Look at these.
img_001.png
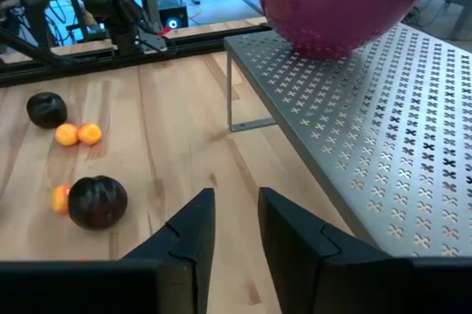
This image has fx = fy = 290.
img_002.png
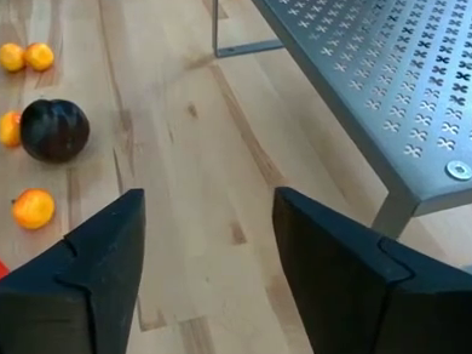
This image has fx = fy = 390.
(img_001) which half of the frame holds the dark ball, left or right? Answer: left
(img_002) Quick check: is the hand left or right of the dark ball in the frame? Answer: right
